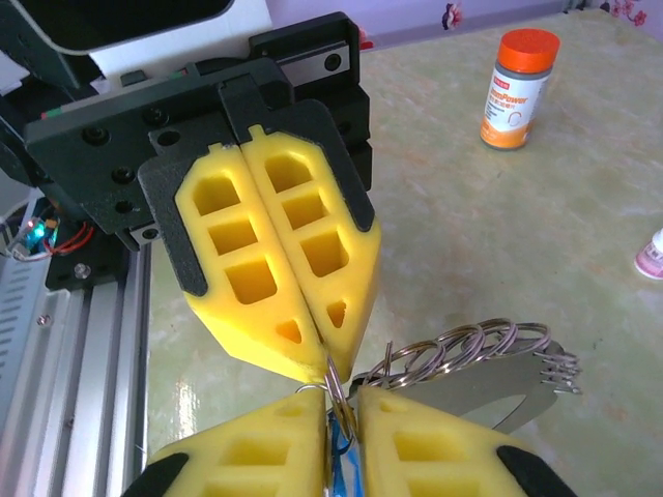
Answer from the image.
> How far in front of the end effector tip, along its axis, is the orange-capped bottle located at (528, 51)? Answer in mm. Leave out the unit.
332
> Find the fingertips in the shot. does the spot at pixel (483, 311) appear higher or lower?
higher
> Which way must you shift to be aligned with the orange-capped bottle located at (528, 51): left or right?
right
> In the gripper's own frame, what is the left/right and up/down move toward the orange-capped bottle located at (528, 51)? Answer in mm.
173 right, 83 up
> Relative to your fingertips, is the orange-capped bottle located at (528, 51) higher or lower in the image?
higher
